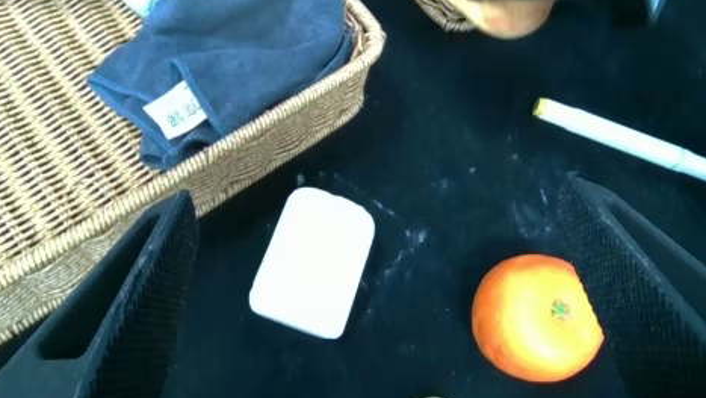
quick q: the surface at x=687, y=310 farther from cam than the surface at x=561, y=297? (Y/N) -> N.
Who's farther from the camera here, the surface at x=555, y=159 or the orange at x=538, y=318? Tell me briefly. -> The surface at x=555, y=159 is further.
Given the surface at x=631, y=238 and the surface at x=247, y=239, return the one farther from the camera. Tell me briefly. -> The surface at x=247, y=239 lies farther out.
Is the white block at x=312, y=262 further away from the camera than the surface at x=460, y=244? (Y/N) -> N.
